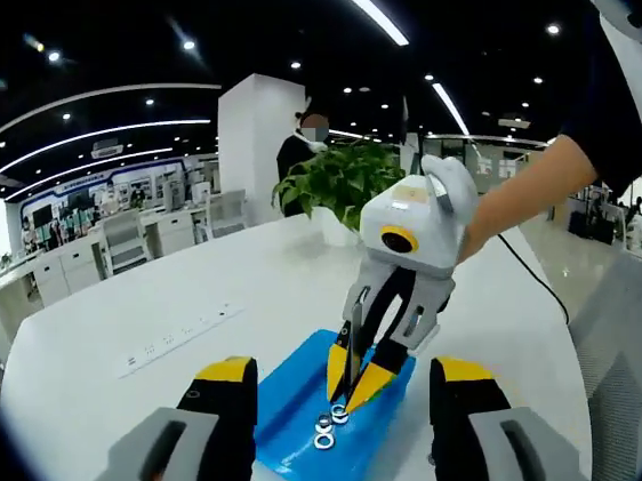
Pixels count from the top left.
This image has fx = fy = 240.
**How far is the surface at (248, 173) from where the picture was taken?
(A) 1495 millimeters
(B) 3049 millimeters
(C) 6220 millimeters
(D) 12688 millimeters**
B

**the surface at (355, 299) further than 79 millimeters from cam
(A) No
(B) Yes**
B

**Please tell me the depth of the surface at (404, 191) as seen from the camera.
(A) 154 millimeters
(B) 238 millimeters
(C) 100 millimeters
(D) 65 millimeters**
A

